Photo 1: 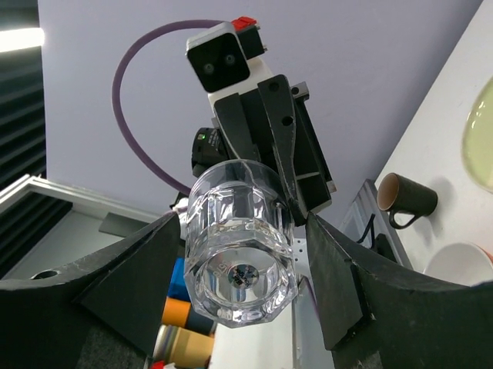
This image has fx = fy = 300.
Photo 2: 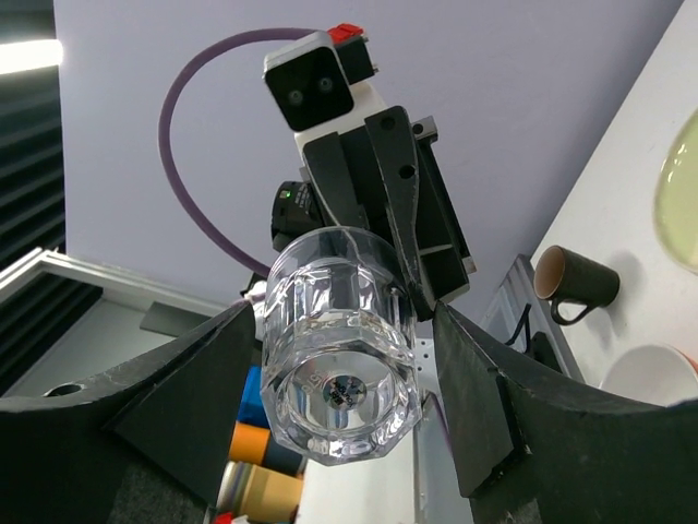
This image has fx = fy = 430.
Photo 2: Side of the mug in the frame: right.
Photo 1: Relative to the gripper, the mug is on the right.
